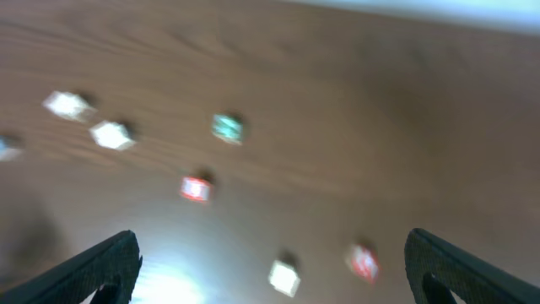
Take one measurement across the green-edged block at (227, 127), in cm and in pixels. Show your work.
Physical size ≈ 4.0 cm
Endpoints: (226, 141), (229, 115)
Apparent size = sqrt((229 - 226)^2 + (141 - 115)^2) = 26 px
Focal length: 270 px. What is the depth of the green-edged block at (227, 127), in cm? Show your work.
Depth = focal length * physical size / apparent size = 270 * 4.0 / 26 = 41.5 cm
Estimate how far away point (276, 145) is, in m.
0.454
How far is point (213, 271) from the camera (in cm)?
42.3
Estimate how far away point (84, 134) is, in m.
0.454
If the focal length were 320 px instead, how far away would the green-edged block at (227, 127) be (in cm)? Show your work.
Depth = focal length * physical size / apparent size = 320 * 4.0 / 26 = 49.2 cm
